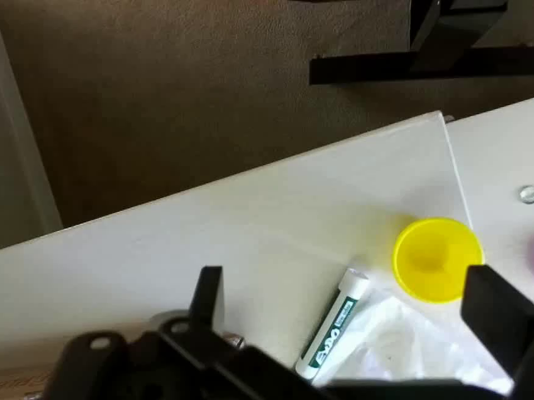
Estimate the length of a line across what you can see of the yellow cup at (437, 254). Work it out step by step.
Actual size ≈ 5.9 cm
Endpoints: (411, 295), (458, 222)
Size in pixels = √((458 − 411)² + (295 − 222)²) = 87 px
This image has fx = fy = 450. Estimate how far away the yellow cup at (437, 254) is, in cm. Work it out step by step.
Depth = focal length × actual size ÷ size in pixels = 450 × 5.9 ÷ 87 = 30.5 cm
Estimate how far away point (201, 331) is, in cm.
11.3
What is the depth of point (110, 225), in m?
0.378
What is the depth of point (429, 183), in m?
0.326
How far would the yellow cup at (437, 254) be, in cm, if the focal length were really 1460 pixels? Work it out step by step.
Depth = focal length × actual size ÷ size in pixels = 1460 × 5.9 ÷ 87 = 99.0 cm
